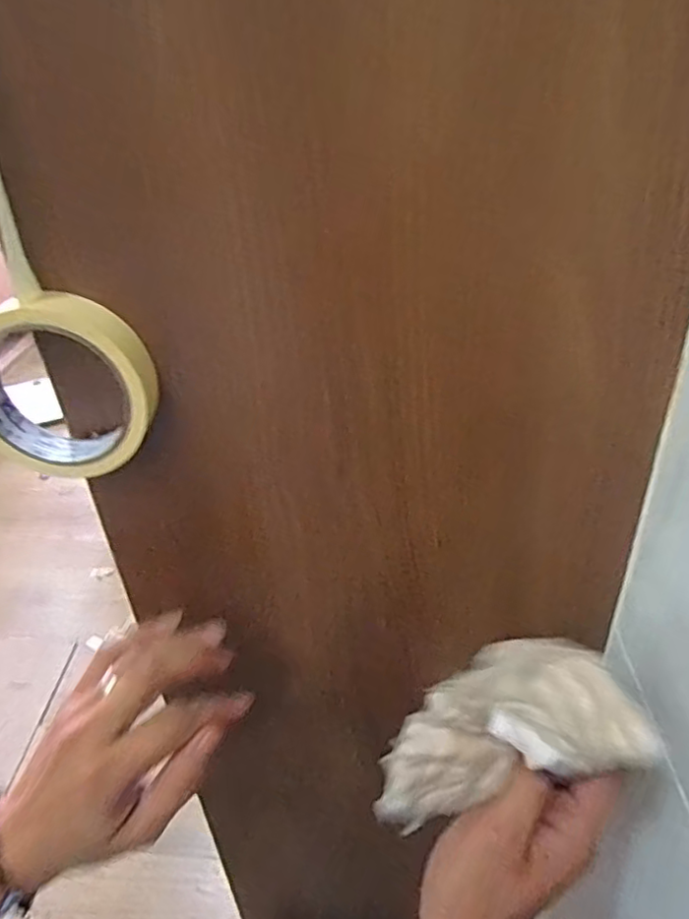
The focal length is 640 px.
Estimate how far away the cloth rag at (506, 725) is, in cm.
39.4
